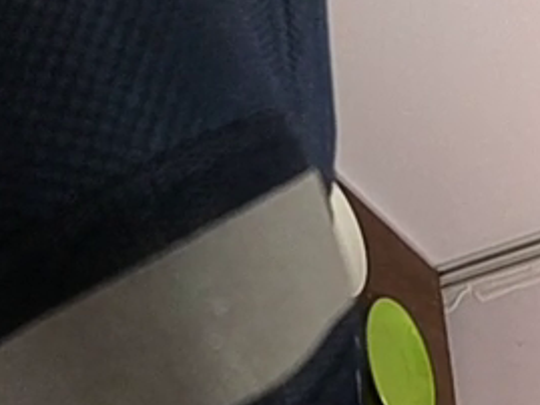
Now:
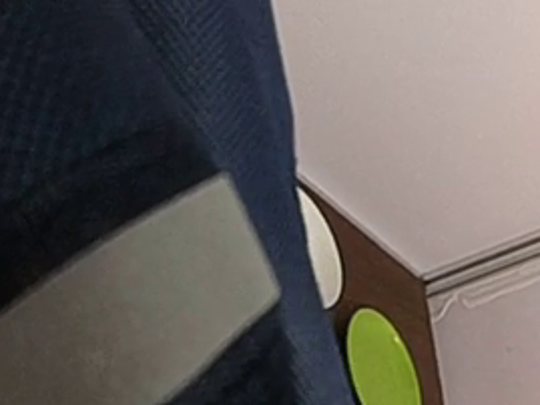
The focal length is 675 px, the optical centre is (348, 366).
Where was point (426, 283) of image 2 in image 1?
[441, 274]
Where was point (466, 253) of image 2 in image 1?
[482, 246]
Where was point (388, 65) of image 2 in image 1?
[419, 55]
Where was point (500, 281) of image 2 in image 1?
[514, 276]
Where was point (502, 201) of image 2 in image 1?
[521, 196]
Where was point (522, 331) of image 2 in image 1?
[535, 327]
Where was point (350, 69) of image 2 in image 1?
[380, 57]
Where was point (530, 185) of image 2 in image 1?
out of view
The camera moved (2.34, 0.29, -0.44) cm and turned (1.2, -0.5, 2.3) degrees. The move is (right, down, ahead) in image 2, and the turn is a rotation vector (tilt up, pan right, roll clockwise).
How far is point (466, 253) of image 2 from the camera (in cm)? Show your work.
Match in image 1: (482, 246)
Lens distortion: small
Without the rotation = (482, 246) rotated by (-1.2, 0.5, -2.3) degrees = (483, 255)
Disparity in x = 483 - 466 = 17 px
Pixels from centre = 483 - 348 = 135 px
Depth = (focal length * move right - pixels from centre * move ahead) / disparity = (675 * 2.34 - 135 * (-0.44)) / 17 = (1579.5 - (-59.4)) / 17 = 1638.9 / 17 = 96.4 cm
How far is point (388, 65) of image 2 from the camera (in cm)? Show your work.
Match in image 1: (419, 55)
Lens distortion: too large to triangulate
Depth by eye ~ 62.8 cm
